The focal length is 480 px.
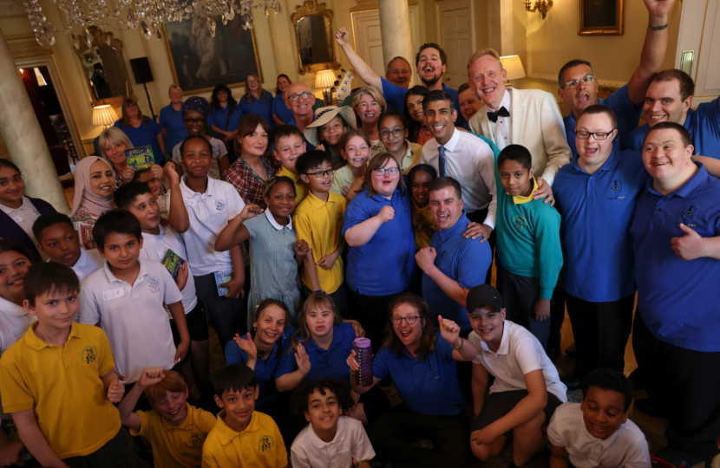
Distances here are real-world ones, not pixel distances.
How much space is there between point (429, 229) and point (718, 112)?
169cm

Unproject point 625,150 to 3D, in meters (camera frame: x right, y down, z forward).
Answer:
(1.44, -0.45, 2.57)

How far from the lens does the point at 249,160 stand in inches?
137

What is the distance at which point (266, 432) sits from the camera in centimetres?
246

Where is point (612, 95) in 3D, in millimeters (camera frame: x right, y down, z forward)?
(1726, -948, 3258)

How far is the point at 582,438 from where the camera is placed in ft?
7.23

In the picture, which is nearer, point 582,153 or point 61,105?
point 582,153

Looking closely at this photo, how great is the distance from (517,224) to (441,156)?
0.70 m

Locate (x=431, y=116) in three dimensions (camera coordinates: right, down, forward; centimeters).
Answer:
(45, -74, 298)

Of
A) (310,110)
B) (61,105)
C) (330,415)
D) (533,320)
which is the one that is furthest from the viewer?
(61,105)

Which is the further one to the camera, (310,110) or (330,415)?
(310,110)

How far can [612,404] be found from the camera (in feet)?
6.96

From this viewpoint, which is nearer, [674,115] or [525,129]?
[674,115]

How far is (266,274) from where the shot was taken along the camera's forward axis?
9.95 ft

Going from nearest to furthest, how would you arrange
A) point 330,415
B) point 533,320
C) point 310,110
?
point 330,415 → point 533,320 → point 310,110

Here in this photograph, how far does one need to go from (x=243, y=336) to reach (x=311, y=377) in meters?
0.61

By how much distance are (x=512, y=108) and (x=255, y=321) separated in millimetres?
2143

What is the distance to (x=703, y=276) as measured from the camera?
2.19 meters

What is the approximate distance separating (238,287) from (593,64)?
19.1ft

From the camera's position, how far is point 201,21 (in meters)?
9.39

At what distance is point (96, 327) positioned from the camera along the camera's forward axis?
2.34m

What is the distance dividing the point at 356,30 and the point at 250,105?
13.2 ft

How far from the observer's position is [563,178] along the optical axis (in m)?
2.66
